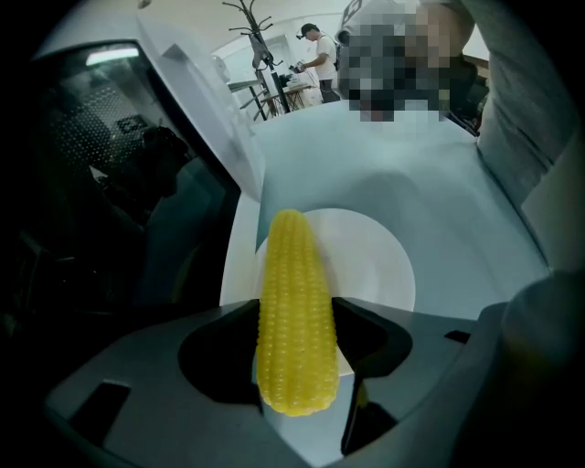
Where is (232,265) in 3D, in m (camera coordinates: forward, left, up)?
(0.117, 0.055, -0.030)

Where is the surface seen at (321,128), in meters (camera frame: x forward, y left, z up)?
(0.300, -0.071, 0.265)

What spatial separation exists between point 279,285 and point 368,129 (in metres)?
0.361

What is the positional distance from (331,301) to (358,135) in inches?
12.40

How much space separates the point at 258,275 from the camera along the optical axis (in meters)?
0.134

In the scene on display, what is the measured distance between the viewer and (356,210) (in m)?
0.156

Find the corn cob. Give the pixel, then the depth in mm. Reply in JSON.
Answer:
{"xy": [291, 273], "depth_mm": 94}

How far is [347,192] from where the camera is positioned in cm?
17.3

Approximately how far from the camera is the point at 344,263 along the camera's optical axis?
12.5 centimetres

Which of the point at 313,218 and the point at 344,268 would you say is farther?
the point at 313,218

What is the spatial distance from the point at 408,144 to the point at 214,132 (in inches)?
12.37

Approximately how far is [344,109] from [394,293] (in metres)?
0.534

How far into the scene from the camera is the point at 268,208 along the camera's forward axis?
19.8 centimetres

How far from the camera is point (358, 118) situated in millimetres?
290

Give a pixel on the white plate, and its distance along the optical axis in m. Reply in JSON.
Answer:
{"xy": [379, 265], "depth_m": 0.114}

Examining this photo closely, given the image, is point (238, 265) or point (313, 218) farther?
point (313, 218)

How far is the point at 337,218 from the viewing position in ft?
0.480

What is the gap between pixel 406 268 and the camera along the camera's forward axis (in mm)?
102

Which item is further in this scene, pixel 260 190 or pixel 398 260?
pixel 260 190
